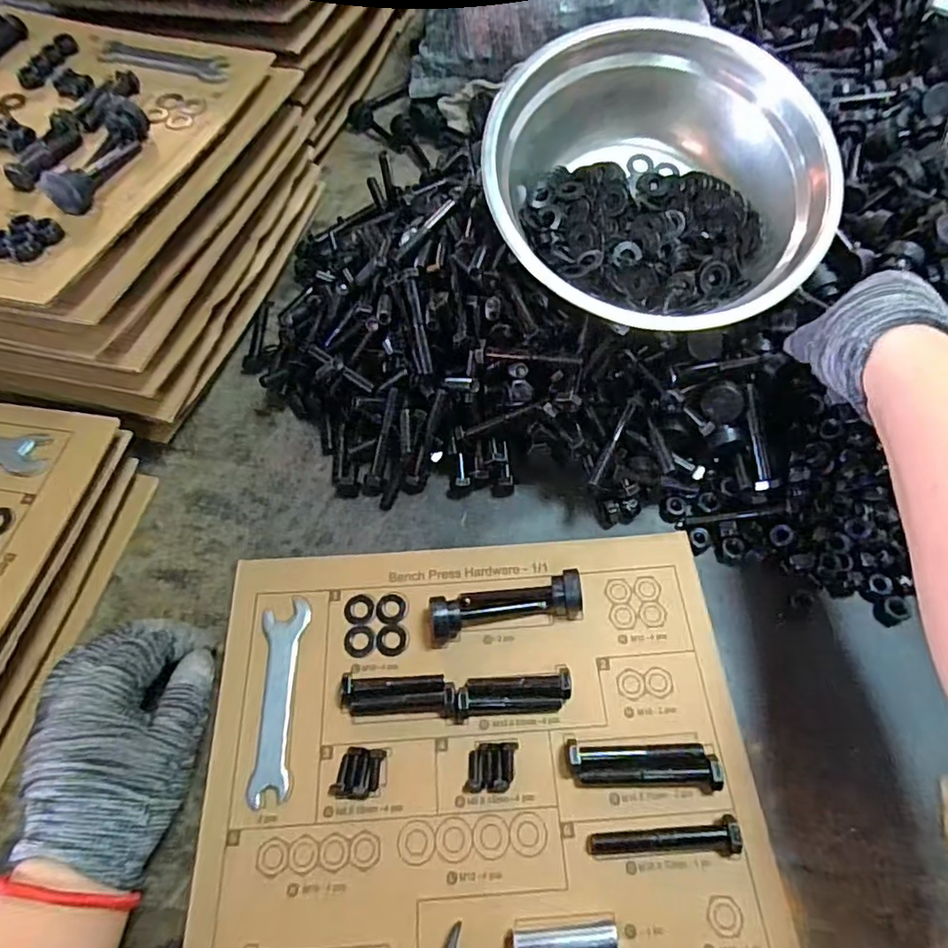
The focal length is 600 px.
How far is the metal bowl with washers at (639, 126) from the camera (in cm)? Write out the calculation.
Edge pixels: (481, 174), (843, 174)
Physical span parallel to the image plane ≈ 23.4 cm
Span in the image = 843 - 481 = 362 px
Depth = focal length · physical span / span in the image = 600 · 23.4 / 362 = 38.8 cm
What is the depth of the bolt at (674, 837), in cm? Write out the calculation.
Edge pixels: (587, 837), (742, 836)
Physical span parallel to the image plane ≈ 8.1 cm
Span in the image = √((742 - 587)² + (837 - 836)²) = 155 px
Depth = focal length · physical span / span in the image = 600 · 8.1 / 155 = 31.4 cm
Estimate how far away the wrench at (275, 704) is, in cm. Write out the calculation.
Edge pixels: (295, 599), (278, 801)
Physical span parallel to the image plane ≈ 12.0 cm
Span in the image = √((295 - 278)² + (801 - 599)²) = 203 px
Depth = focal length · physical span / span in the image = 600 · 12.0 / 203 = 35.5 cm
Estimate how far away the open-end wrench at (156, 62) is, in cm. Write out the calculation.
Edge pixels: (101, 53), (226, 72)
Physical span parallel to the image plane ≈ 10.0 cm
Span in the image = √((226 - 101)² + (72 - 53)²) = 126 px
Depth = focal length · physical span / span in the image = 600 · 10.0 / 126 = 47.6 cm
